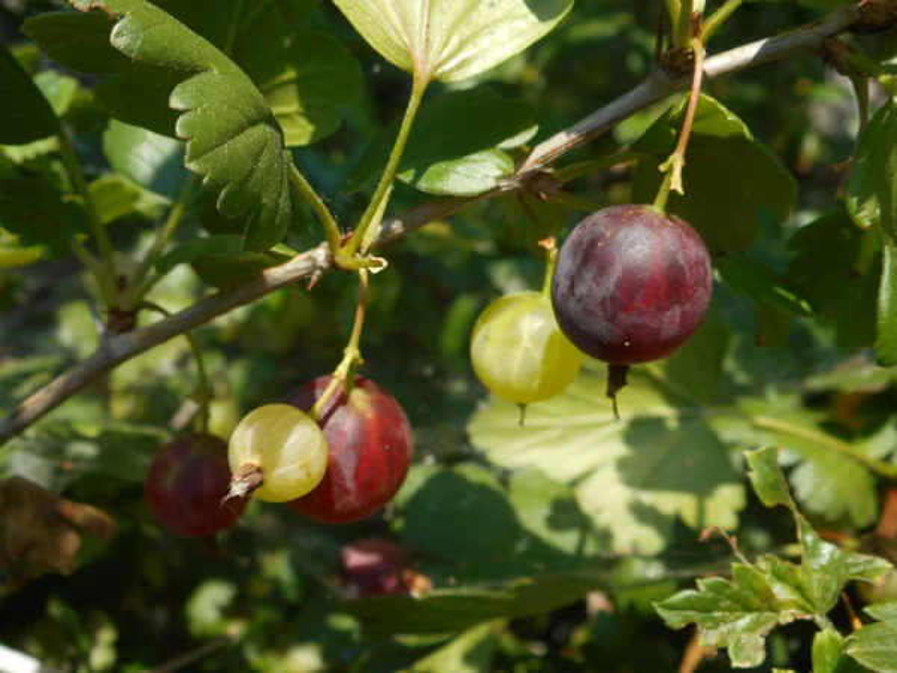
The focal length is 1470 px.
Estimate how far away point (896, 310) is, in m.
0.159
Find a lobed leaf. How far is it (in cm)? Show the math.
Location: (453, 144)
Edges: (350, 177), (532, 118)
Size in the image = √((532 − 350)² + (177 − 118)²) = 191 px
Actual size ≈ 2.2 cm
Depth = focal length × actual size / size in the image = 1470 × 2.2 / 191 = 16.9 cm
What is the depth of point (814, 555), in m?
0.163
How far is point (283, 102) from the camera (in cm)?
17.1
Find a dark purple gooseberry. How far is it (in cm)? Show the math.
Location: (631, 286)
Edges: (609, 394), (666, 214)
Size in the image = √((666 − 609)² + (394 − 214)²) = 189 px
Actual size ≈ 1.8 cm
Depth = focal length × actual size / size in the image = 1470 × 1.8 / 189 = 14.0 cm
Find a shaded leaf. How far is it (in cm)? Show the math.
Location: (473, 604)
Edges: (353, 613), (604, 584)
Size in the image = √((604 − 353)² + (613 − 584)²) = 253 px
Actual size ≈ 3.4 cm
Depth = focal length × actual size / size in the image = 1470 × 3.4 / 253 = 19.8 cm
